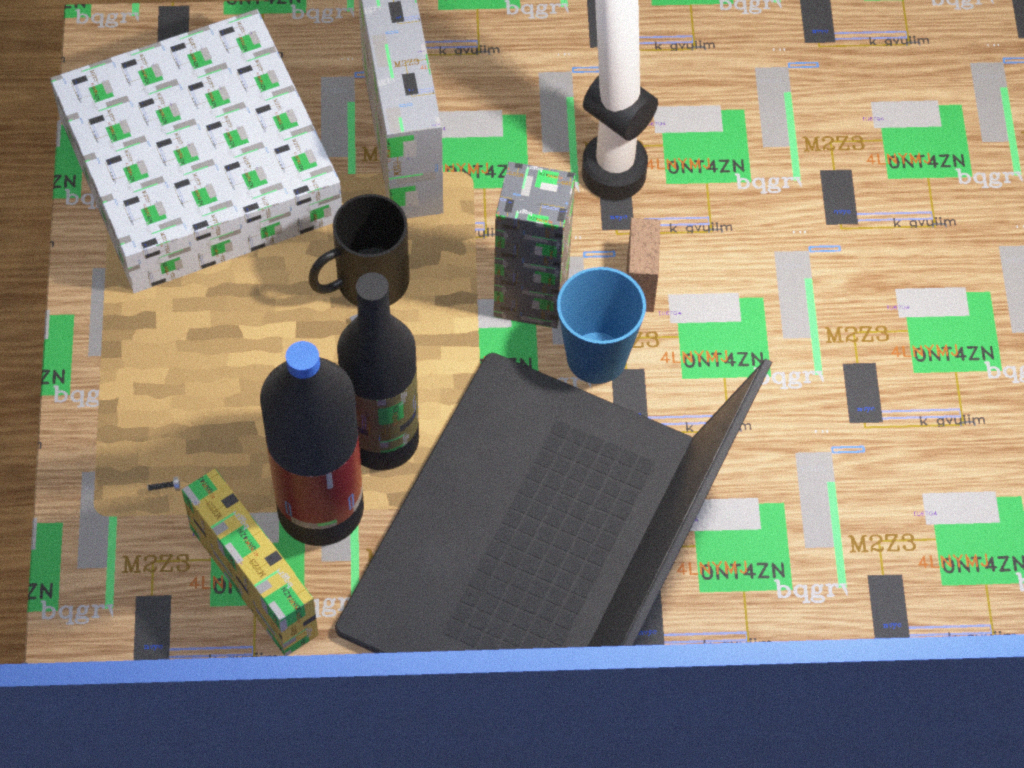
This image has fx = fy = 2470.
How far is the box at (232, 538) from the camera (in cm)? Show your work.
Physical size ≈ 19.0 cm
Endpoints: (192, 483), (308, 640)
Apparent size = √((308 - 192)² + (640 - 483)²) = 195 px
Depth = focal length × physical size / apparent size = 2470 × 19.0 / 195 = 240.7 cm
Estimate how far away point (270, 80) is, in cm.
265.9
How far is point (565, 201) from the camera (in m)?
2.44
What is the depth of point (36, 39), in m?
3.80
